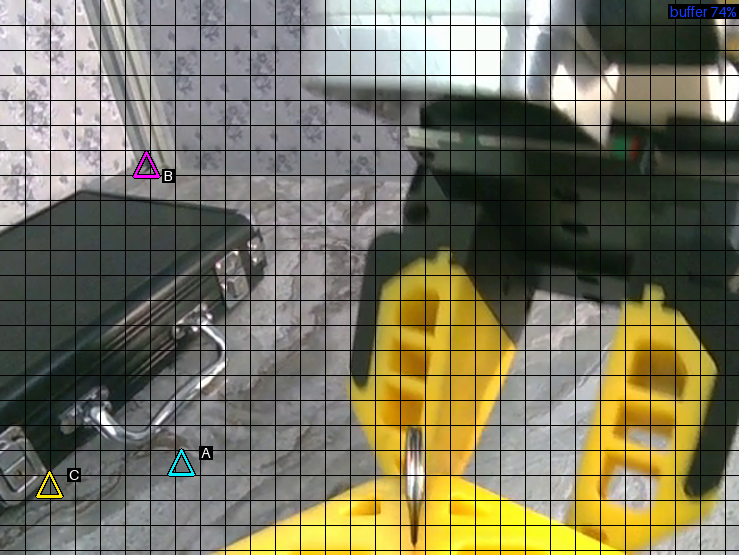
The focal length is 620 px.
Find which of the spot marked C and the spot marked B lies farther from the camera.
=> The spot marked B is farther.
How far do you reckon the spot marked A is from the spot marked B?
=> About 60.4 cm.
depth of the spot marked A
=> 37.2 cm, roughly.
